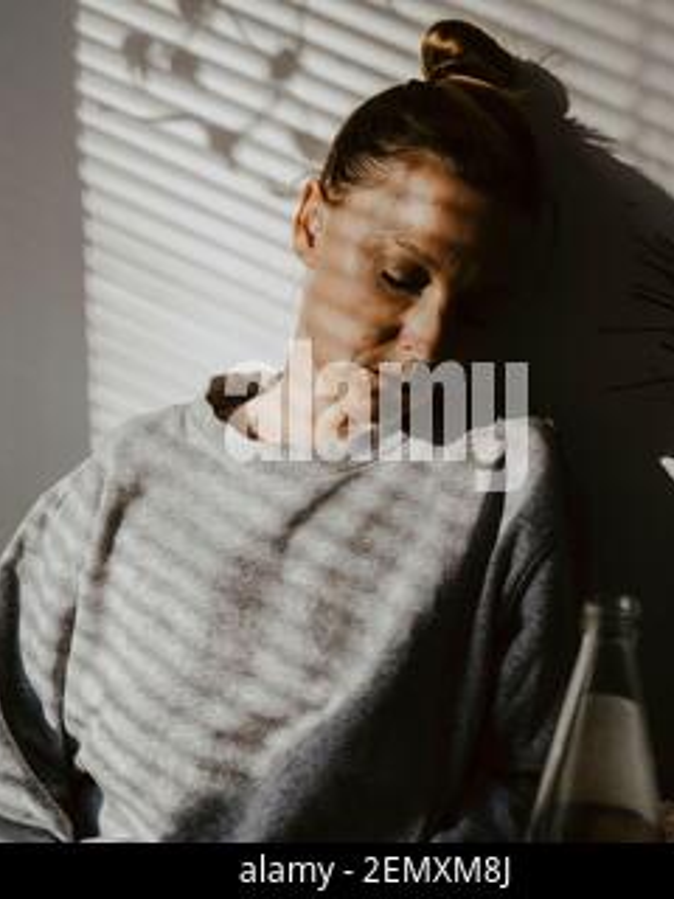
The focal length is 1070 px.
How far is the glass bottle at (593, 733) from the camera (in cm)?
95.8
